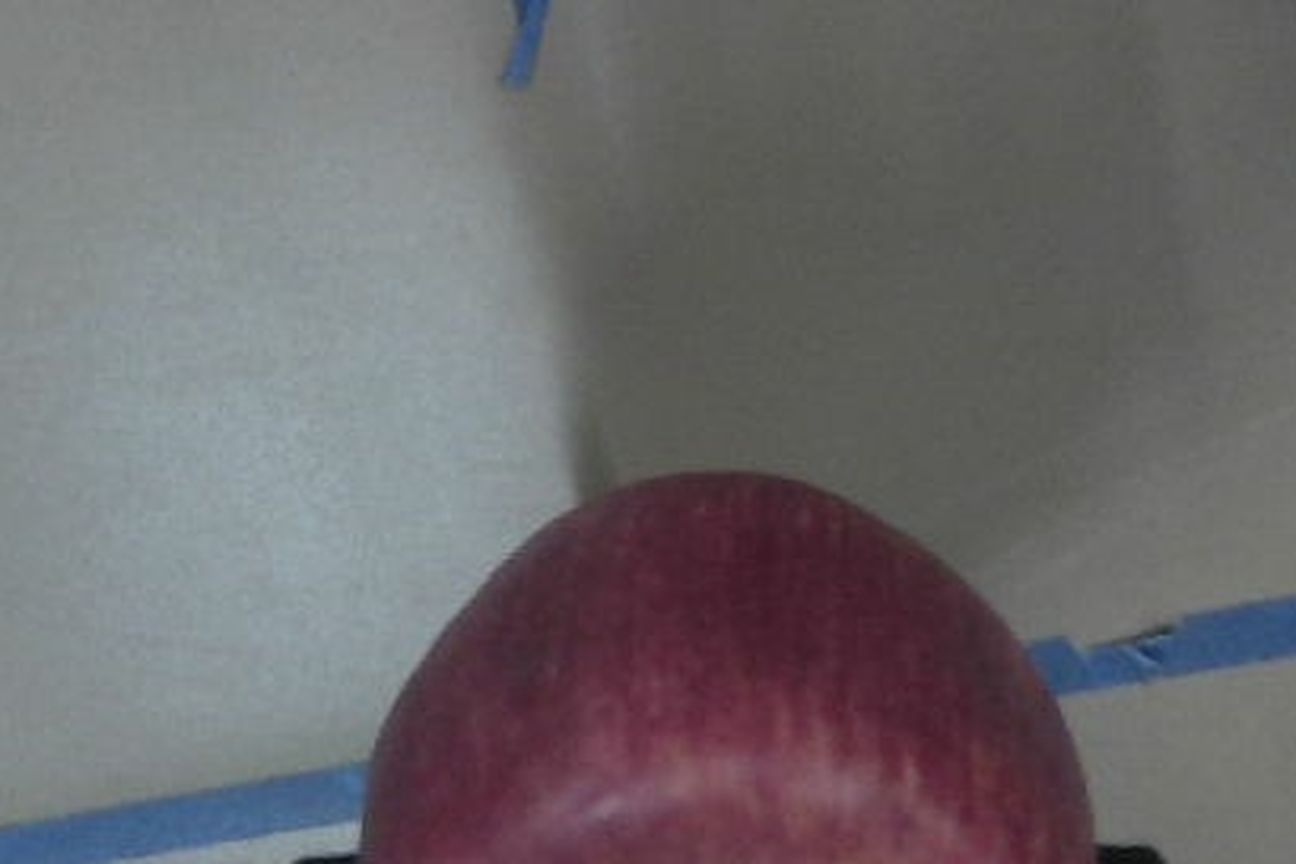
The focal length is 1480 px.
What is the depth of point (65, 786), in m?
0.229
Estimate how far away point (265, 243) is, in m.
0.201
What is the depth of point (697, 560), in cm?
14.5
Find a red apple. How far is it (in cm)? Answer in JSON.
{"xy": [735, 856], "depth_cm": 12.3}
